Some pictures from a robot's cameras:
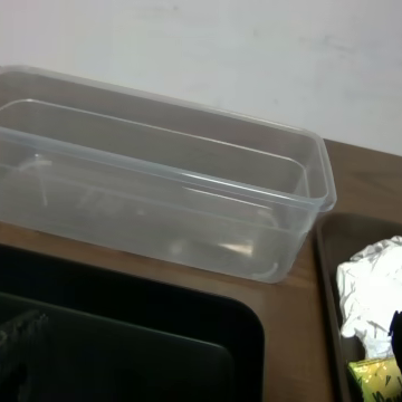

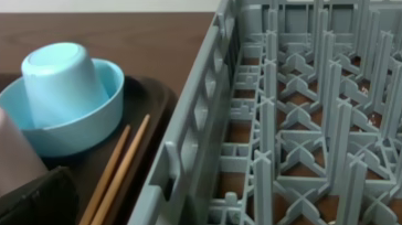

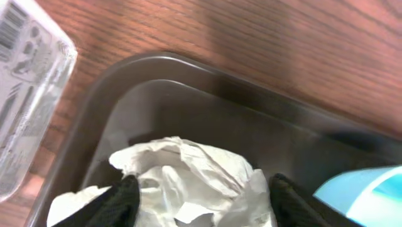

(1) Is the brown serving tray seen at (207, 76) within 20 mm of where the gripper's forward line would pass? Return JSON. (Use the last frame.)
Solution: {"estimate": false}
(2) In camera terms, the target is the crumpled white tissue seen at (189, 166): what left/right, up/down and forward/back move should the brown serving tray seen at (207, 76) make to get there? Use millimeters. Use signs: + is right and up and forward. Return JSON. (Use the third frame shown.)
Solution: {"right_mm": -11, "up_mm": -55, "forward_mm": -24}
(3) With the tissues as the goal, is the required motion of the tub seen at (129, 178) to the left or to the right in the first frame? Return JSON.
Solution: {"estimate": "right"}
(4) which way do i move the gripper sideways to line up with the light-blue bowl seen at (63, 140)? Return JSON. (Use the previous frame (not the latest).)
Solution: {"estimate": "left"}
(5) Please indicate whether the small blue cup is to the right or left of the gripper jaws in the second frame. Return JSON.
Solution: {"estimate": "left"}
